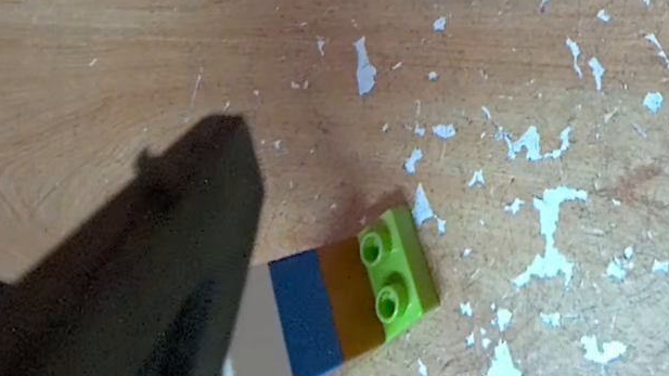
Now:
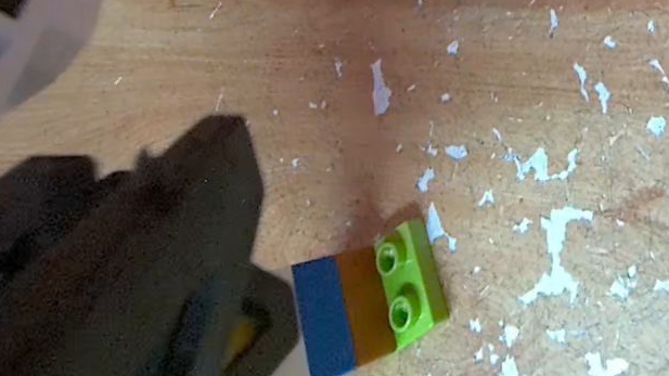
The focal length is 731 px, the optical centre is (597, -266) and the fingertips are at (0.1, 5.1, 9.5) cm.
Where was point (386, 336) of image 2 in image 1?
[373, 329]
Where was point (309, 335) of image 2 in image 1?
[291, 332]
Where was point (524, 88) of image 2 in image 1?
[514, 64]
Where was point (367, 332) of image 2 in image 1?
[353, 326]
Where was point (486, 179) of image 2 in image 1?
[476, 158]
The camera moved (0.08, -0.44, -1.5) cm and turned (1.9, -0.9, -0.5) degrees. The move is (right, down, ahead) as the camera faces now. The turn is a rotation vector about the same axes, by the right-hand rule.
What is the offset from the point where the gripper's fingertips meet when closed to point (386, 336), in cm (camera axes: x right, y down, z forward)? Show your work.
Same point in image 1: (373, 329)
Lens distortion: small, but non-square pixels can throw off triangulation
Estimated depth: about 24.8 cm
Right of the camera: about -7.2 cm
Down from the camera: about 19.1 cm
From the fingertips = (right, down, depth) - fingertips = (-7.2, 19.1, 24.8) - (0.1, 5.1, 9.5) = (-7.3, 14.0, 15.3) cm
If I closed now, would that point be between the fingertips? no
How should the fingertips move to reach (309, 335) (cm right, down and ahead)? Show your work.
Same point in image 1: (291, 332)
Lens distortion: small, but non-square pixels can throw off triangulation
Estimated depth: about 22.8 cm
Right of the camera: about -9.0 cm
Down from the camera: about 17.6 cm
From the fingertips = (right, down, depth) - fingertips = (-9.0, 17.6, 22.8) - (0.1, 5.1, 9.5) = (-9.1, 12.5, 13.3) cm
If I closed now, would that point be between the fingertips? no
